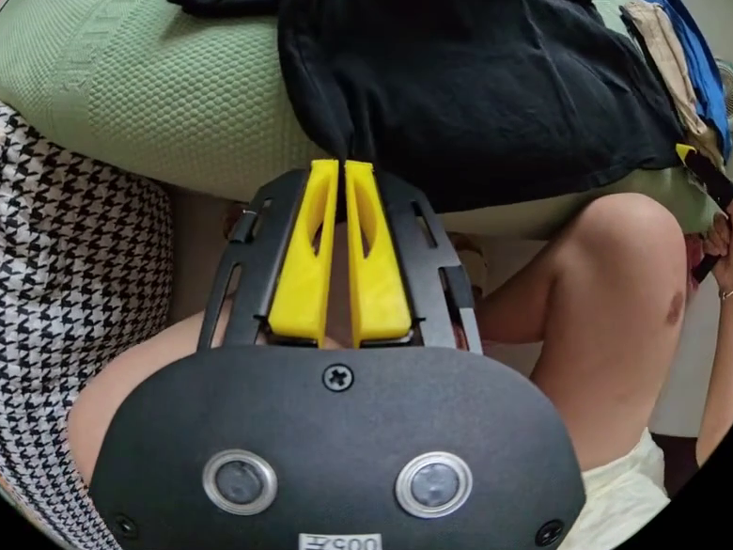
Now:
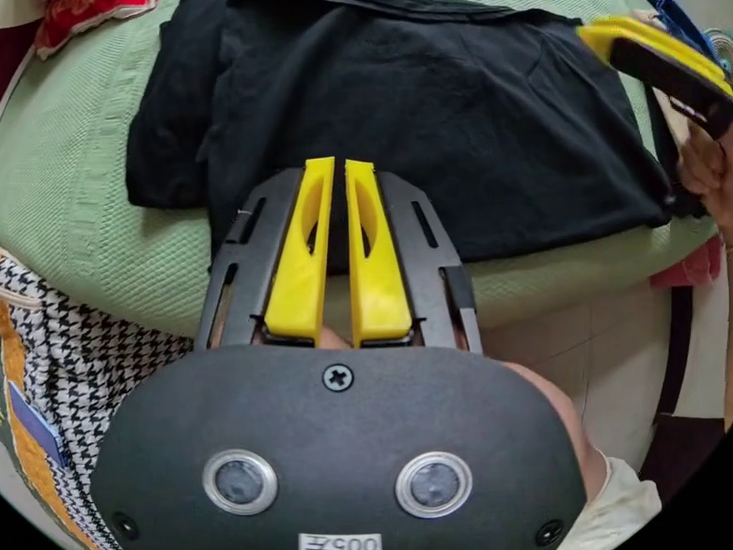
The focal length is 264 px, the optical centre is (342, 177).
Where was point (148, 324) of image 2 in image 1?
[129, 158]
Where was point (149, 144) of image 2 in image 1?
out of view
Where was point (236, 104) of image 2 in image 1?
out of view
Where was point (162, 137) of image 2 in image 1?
out of view
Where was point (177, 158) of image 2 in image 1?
out of view
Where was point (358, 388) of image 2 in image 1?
on the gripper
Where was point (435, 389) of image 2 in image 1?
on the gripper
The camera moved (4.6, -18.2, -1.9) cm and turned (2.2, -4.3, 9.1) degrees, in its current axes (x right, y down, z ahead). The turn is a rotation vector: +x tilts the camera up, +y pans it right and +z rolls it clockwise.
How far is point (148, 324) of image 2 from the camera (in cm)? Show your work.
Match in image 1: (129, 158)
Lens distortion: too large to triangulate
Depth ≈ 26.6 cm
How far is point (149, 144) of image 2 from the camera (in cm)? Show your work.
Match in image 1: out of view, so can't triangulate
Depth ≈ 25.5 cm
